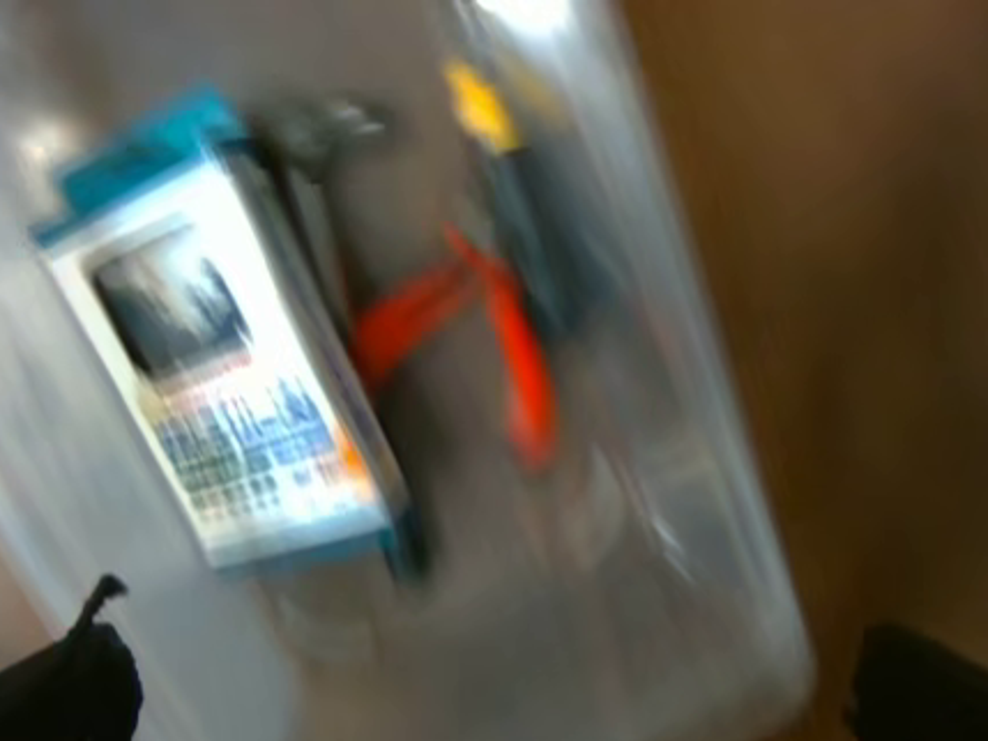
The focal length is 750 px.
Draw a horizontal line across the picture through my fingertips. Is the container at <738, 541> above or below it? above
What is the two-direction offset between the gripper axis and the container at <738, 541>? right 11.0 cm, then down 12.0 cm
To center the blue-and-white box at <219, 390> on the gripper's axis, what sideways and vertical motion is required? left 8.8 cm, then down 2.3 cm
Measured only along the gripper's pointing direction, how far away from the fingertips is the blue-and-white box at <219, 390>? 15.0 cm
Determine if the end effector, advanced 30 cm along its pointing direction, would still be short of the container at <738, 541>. no
